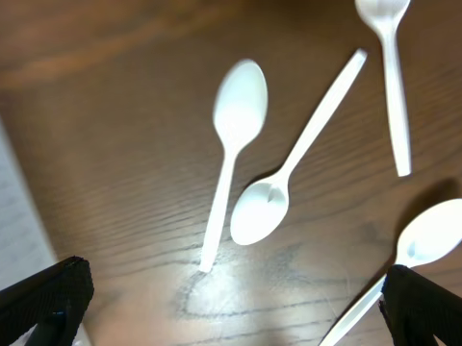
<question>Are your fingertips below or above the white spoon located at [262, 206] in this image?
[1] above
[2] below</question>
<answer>[2] below</answer>
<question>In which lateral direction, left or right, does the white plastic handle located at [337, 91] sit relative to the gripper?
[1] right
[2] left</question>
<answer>[1] right</answer>
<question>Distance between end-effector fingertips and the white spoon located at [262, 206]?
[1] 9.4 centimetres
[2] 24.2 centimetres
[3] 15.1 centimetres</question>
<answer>[3] 15.1 centimetres</answer>
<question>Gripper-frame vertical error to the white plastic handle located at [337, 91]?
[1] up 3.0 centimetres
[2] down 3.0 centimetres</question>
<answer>[1] up 3.0 centimetres</answer>
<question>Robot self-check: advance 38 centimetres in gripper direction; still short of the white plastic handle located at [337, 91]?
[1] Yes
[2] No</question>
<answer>[2] No</answer>
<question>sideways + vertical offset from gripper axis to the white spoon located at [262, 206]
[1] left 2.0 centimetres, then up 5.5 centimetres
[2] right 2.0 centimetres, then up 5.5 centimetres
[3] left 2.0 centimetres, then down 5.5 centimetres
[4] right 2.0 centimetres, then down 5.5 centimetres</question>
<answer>[4] right 2.0 centimetres, then down 5.5 centimetres</answer>
